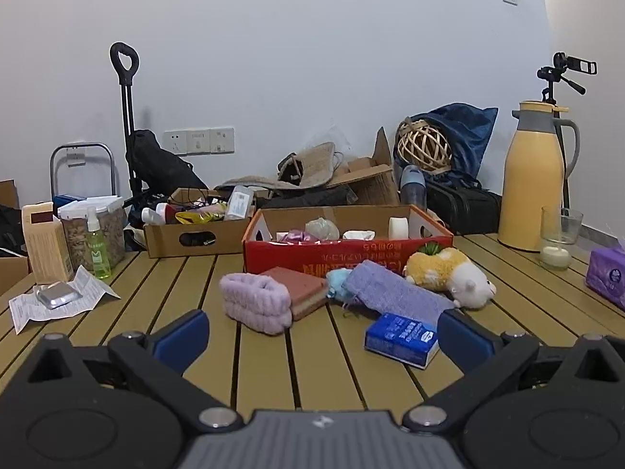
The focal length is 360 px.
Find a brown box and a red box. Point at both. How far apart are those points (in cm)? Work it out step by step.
Brown box: at (223, 236), depth ≈ 66.8 cm
Red box: at (263, 253), depth ≈ 52.7 cm
Difference across the image ≈ 10.4 cm
Depth difference = 66.8 - 52.7 = 14.1 cm
Total distance = √(difference across the image² + depth difference²) = √(10.4² + 14.1²) = 17.5 cm
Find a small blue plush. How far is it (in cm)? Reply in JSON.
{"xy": [335, 277], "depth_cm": 48.6}
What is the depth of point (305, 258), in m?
0.53
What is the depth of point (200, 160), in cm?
120.4
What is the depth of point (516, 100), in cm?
132.3
